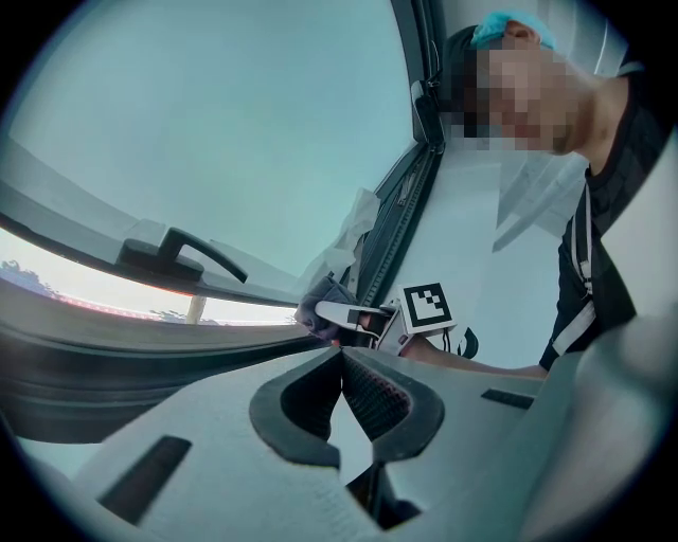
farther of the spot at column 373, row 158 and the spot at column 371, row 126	the spot at column 373, row 158
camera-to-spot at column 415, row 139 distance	19.9 inches
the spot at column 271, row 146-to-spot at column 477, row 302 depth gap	5.6 inches
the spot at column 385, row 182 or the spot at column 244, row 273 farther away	the spot at column 385, row 182
